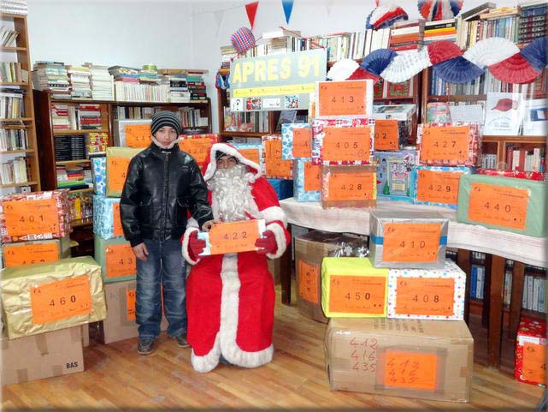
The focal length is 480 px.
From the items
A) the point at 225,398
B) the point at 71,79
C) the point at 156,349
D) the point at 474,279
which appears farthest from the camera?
the point at 71,79

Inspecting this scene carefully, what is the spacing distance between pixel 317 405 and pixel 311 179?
134 centimetres

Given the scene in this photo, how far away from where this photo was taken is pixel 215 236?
231cm

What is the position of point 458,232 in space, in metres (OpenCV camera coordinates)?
(0.92, 0.13, 2.38)

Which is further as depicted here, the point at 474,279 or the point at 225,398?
the point at 474,279

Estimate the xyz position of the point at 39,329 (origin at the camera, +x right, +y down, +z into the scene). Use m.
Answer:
(-1.11, 0.58, 2.26)

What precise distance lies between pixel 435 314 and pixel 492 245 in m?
0.45

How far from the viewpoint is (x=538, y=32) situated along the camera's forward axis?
2.79 m

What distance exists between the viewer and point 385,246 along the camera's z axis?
7.20 feet

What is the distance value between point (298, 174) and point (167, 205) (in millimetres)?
886

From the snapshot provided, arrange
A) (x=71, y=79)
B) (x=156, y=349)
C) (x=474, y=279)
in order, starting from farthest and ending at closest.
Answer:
(x=71, y=79), (x=474, y=279), (x=156, y=349)

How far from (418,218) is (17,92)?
351 centimetres

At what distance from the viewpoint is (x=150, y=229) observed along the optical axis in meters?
2.50

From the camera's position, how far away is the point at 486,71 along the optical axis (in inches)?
123

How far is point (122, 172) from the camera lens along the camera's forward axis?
2.69 m

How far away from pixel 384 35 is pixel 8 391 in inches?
122

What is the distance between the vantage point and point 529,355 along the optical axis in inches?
88.9

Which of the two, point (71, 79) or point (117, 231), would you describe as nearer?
point (117, 231)

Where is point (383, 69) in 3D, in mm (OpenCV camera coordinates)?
(718, -892, 3129)

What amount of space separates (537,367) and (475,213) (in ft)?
2.54

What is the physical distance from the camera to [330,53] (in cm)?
377

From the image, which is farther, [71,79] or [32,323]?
[71,79]

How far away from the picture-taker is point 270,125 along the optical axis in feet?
13.8
